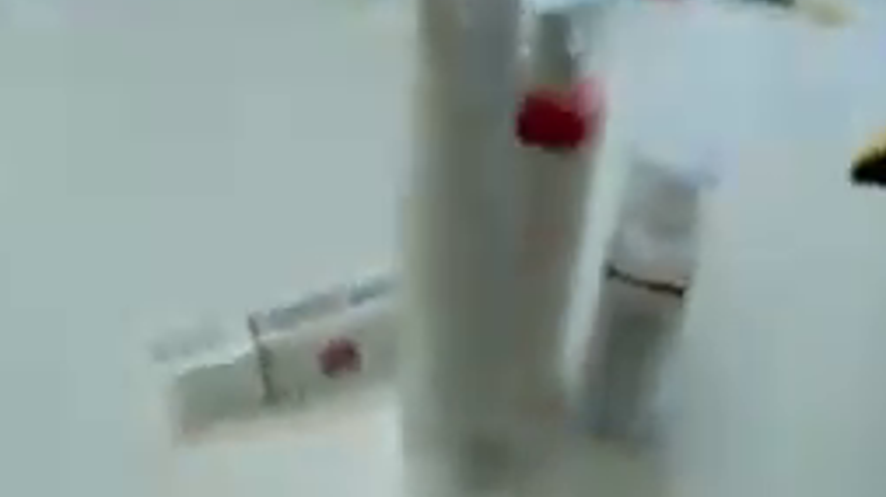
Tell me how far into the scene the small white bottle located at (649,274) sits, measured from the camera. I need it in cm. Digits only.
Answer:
23.0
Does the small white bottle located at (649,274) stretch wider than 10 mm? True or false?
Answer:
True.
